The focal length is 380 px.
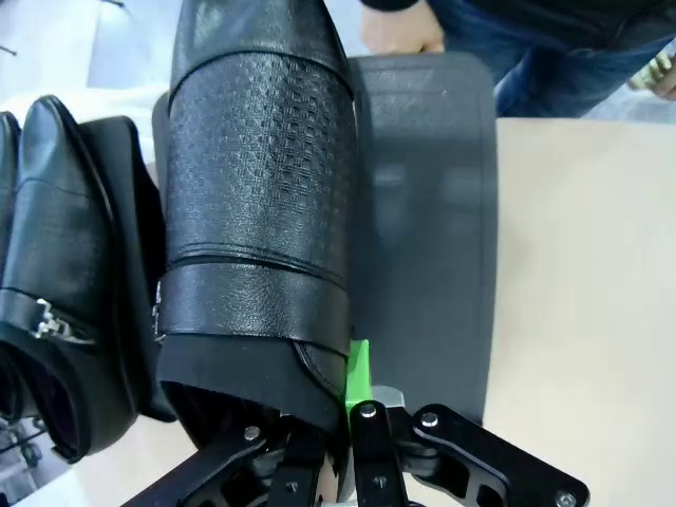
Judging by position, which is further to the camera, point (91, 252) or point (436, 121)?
point (91, 252)

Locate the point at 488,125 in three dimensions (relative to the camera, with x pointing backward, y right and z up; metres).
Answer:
(-0.191, 0.082, 0.074)

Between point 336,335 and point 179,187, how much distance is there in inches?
2.79

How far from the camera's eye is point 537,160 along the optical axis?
0.947 feet

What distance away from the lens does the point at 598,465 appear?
0.290 m

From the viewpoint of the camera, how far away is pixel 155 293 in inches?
10.34

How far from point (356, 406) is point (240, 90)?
10.9 cm

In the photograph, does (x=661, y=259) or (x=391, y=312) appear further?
(x=661, y=259)

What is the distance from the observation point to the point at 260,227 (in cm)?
10.9

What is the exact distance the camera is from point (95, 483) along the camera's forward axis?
40.2cm

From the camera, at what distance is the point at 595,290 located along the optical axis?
28.6 centimetres

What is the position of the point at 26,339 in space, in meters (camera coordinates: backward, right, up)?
(-0.183, -0.199, -0.051)

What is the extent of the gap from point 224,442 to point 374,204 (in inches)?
5.93

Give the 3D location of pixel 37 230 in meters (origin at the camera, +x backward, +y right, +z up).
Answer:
(-0.199, -0.200, 0.019)

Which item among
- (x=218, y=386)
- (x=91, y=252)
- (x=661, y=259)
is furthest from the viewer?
(x=661, y=259)

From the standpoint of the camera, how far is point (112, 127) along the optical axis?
222 mm

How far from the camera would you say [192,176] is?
11.6 centimetres

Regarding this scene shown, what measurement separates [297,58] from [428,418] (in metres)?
0.124

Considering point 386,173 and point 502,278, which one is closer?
point 386,173

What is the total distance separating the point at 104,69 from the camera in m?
1.364

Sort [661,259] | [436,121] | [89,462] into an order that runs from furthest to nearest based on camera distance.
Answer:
1. [89,462]
2. [661,259]
3. [436,121]

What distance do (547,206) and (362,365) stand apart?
0.788ft

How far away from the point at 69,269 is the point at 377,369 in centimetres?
21.8
